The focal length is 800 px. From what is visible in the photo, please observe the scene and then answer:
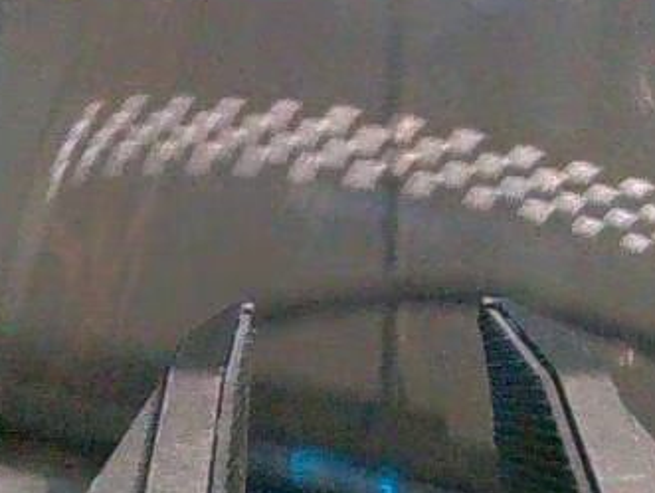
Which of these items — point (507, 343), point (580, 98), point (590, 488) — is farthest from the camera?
point (580, 98)

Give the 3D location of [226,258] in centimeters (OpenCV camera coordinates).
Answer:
(-3.9, 0.4, 31.0)

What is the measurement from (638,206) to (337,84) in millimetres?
114

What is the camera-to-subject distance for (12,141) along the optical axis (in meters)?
0.315

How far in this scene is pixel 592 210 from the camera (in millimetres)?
286

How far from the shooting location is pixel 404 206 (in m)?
0.297

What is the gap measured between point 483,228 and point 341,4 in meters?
0.097

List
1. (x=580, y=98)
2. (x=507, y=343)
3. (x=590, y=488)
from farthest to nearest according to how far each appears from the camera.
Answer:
(x=580, y=98), (x=507, y=343), (x=590, y=488)

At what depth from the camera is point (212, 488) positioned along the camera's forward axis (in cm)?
7.5

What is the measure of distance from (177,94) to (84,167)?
4.8cm

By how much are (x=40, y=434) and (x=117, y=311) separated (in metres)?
0.058

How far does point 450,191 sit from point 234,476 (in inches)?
8.73

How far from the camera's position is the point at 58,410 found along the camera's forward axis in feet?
1.067

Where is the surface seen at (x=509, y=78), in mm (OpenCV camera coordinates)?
(64, -60, 288)

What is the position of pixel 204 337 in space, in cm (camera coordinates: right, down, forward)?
(-1.5, 1.1, 9.6)

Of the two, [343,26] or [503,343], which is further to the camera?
[343,26]

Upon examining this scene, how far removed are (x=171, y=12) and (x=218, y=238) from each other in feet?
0.293

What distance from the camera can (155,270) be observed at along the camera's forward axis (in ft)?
1.034

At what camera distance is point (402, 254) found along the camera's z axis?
0.979ft

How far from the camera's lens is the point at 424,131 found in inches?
11.55

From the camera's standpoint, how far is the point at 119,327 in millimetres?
320

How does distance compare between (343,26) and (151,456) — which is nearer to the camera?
(151,456)

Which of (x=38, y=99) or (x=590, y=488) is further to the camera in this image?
(x=38, y=99)
